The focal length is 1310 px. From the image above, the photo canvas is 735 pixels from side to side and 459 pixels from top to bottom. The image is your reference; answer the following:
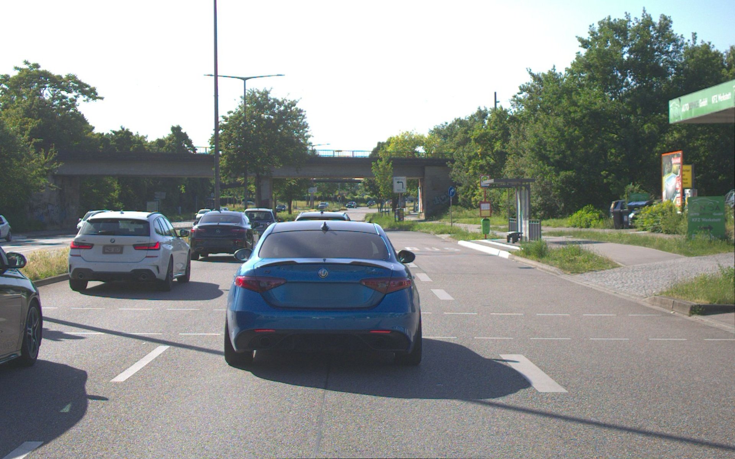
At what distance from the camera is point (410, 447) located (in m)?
8.52

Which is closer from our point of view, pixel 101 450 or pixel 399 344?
pixel 101 450

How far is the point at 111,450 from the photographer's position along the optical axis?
8371 mm

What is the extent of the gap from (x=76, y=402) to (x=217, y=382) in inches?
66.1

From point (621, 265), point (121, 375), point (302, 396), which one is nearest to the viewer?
point (302, 396)

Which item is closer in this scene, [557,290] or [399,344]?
[399,344]

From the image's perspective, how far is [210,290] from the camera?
80.3ft

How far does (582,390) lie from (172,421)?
12.4 ft

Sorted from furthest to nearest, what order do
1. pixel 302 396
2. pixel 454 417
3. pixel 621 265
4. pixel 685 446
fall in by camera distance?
pixel 621 265, pixel 302 396, pixel 454 417, pixel 685 446

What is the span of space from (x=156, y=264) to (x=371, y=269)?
11553 mm

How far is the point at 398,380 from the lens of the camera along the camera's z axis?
11.9m

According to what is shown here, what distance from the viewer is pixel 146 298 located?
2217 centimetres

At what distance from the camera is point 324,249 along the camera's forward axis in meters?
11.9

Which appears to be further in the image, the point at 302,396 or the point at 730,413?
the point at 302,396

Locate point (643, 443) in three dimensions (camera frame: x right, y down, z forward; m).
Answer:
(1.88, 1.47, 8.86)

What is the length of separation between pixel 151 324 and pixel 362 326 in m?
6.75

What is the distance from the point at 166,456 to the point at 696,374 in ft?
20.6

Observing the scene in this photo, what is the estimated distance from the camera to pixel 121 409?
10048mm

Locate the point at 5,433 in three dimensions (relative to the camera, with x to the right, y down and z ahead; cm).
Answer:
(-249, 144, 911)

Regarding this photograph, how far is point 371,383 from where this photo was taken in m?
11.7

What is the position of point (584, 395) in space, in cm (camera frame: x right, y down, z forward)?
(185, 143, 1106)

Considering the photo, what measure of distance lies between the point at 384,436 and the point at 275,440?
0.84m

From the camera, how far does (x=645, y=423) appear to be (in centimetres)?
969
